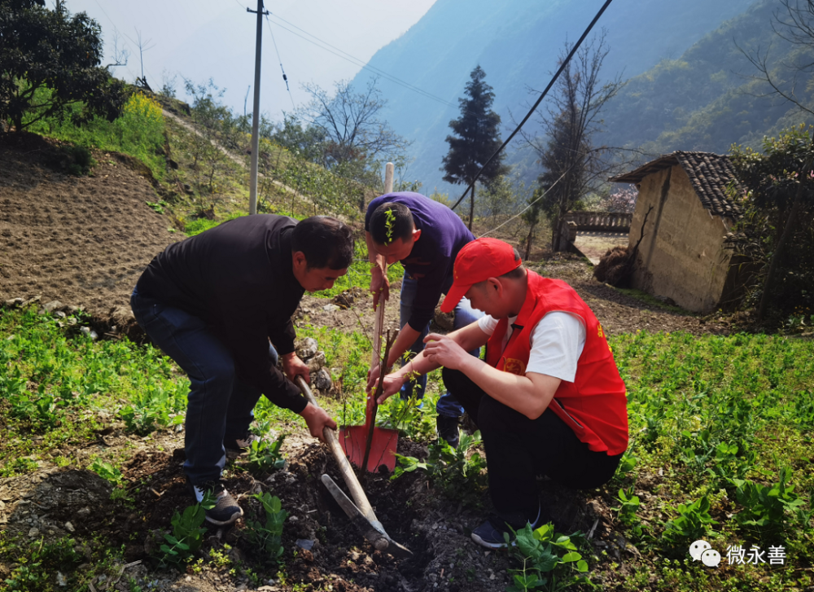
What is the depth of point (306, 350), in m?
5.244
